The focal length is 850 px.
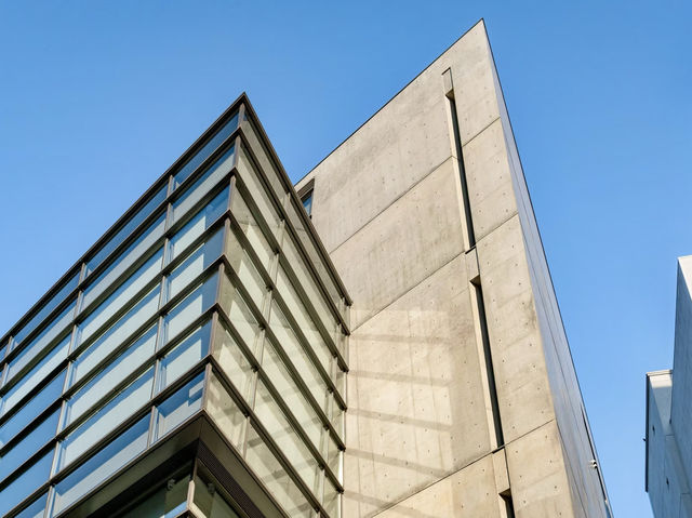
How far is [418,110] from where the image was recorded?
23906mm

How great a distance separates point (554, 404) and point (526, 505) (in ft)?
6.67

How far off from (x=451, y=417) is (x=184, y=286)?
5.66 metres

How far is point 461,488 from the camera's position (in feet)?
50.0

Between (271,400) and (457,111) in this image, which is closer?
(271,400)

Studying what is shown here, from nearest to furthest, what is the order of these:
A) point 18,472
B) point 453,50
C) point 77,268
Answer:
point 18,472, point 77,268, point 453,50

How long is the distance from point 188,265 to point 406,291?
589cm

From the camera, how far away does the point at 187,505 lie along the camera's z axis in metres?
12.1

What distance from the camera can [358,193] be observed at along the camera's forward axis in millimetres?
24203

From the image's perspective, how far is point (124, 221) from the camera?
18844 millimetres

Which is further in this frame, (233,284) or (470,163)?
(470,163)

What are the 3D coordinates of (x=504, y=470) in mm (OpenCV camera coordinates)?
(2740, 3666, 14781)

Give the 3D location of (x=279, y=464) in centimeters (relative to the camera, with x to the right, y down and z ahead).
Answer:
(-114, 353, 1467)

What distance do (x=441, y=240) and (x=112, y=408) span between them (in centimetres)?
858

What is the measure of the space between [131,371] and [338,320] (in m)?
6.34

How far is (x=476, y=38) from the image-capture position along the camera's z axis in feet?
77.2

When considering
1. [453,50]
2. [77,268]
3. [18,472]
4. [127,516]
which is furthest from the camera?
[453,50]

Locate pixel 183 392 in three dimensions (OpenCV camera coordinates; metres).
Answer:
(-2.56, 2.10, 13.47)

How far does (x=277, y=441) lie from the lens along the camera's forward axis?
49.1ft

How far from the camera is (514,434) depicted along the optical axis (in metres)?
15.1

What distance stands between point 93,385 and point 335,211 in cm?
1055

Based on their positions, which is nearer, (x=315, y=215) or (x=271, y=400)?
(x=271, y=400)

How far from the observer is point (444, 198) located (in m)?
20.6
